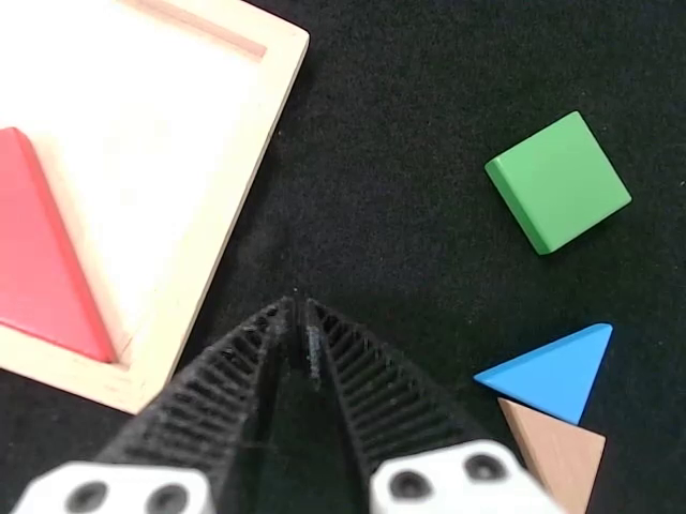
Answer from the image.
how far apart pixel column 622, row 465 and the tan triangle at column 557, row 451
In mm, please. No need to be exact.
30 millimetres

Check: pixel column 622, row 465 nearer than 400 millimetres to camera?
yes

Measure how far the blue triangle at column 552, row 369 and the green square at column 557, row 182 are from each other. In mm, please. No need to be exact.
60 millimetres

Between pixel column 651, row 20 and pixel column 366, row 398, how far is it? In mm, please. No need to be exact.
187 millimetres

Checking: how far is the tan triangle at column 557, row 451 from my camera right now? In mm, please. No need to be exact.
149 millimetres

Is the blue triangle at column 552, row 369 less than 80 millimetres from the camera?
no

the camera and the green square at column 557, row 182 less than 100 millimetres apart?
no

